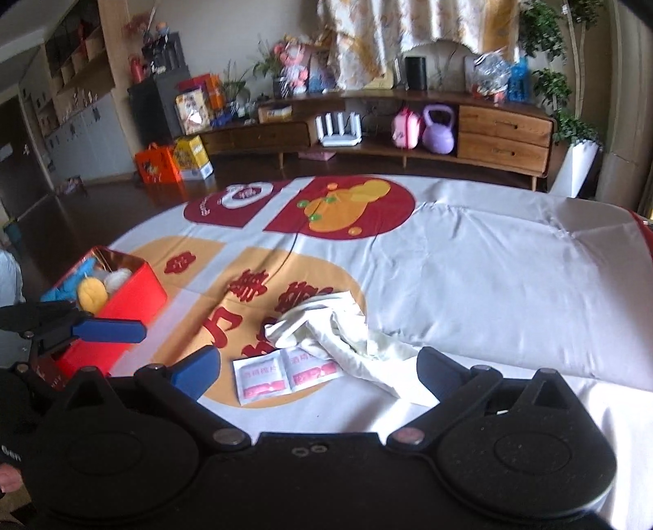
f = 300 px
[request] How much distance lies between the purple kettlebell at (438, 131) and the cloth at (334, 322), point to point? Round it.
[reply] 146 cm.
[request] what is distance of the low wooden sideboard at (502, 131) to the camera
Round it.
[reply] 118 cm.
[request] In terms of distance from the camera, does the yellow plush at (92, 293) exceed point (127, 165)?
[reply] No.
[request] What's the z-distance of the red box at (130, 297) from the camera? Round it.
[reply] 32 cm.
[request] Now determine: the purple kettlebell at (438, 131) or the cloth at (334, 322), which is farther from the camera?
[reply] The purple kettlebell.
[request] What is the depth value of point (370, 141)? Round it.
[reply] 168 cm.
